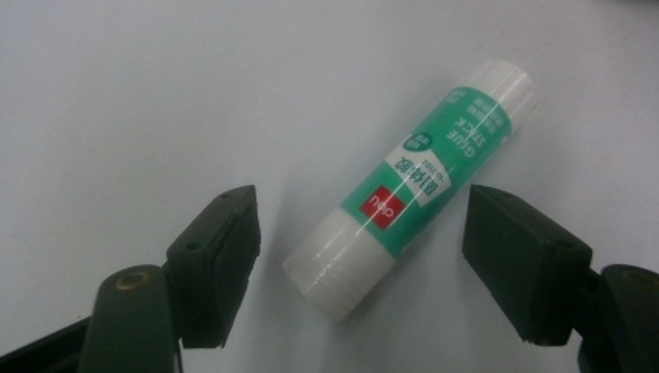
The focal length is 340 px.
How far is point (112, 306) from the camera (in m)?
0.057
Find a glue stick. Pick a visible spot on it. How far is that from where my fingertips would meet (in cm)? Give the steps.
Where the fingertips would meet: at (360, 206), depth: about 11.2 cm
Glue stick: at (350, 250), depth: about 10.1 cm
Ahead = object depth - fingertip depth = 10.1 - 11.2 = -1.1 cm
Right of the fingertips: about -0.4 cm
Down from the fingertips: about 1.3 cm
Total distance = sqrt(ahead^2 + right^2 + down^2) = sqrt((-1.1)^2 + (-0.4)^2 + 1.3^2) = 1.7 cm
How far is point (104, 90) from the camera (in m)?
0.141
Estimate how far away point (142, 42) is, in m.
0.145
